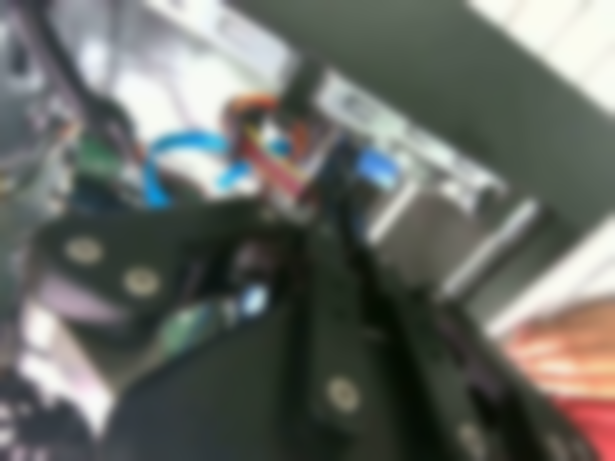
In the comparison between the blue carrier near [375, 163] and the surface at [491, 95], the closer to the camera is the surface at [491, 95].
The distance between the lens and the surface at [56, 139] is 0.285 m.
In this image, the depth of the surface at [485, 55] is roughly 0.118 m.
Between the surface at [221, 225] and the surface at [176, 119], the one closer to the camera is the surface at [221, 225].
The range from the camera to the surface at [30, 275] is 0.067 m.
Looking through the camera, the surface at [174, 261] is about 0.080 m away.
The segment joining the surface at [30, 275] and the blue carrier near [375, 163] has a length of 0.117 m.
